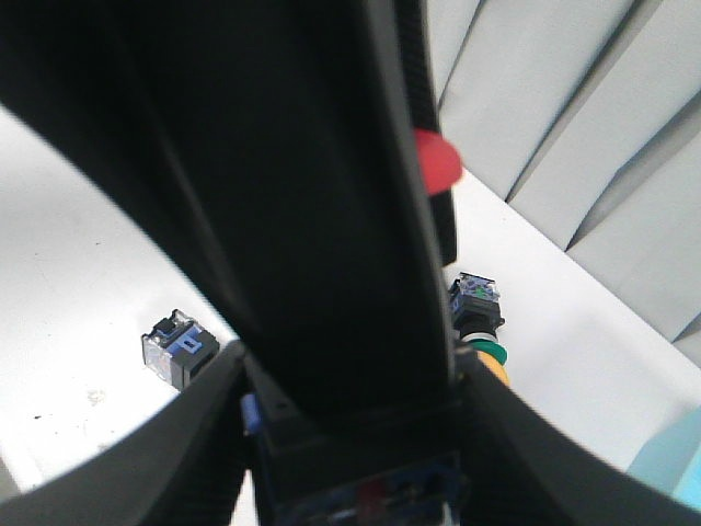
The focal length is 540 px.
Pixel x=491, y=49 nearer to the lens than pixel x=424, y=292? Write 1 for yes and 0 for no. 0
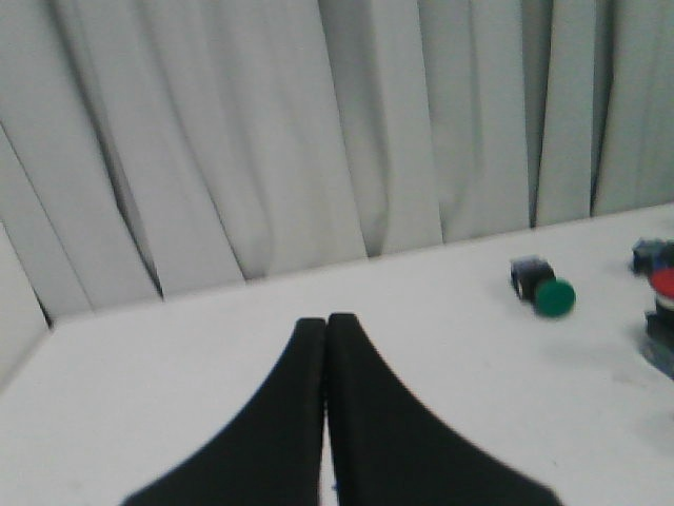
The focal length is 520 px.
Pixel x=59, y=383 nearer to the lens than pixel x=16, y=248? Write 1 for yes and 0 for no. 1
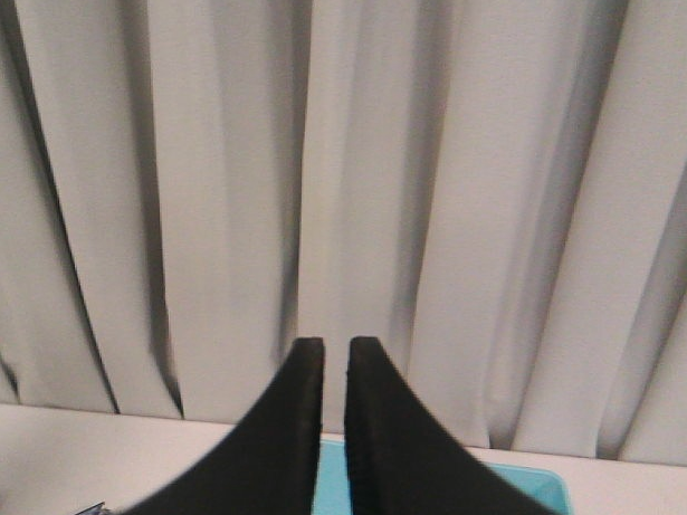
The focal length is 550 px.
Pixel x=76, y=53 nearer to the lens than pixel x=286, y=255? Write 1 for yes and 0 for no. 1
